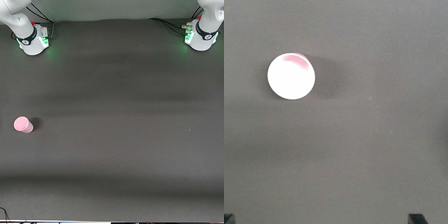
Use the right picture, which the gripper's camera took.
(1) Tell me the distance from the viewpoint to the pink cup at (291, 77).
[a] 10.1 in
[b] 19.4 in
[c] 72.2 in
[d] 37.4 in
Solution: [b] 19.4 in
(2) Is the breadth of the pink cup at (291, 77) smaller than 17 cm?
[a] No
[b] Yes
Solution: [b] Yes
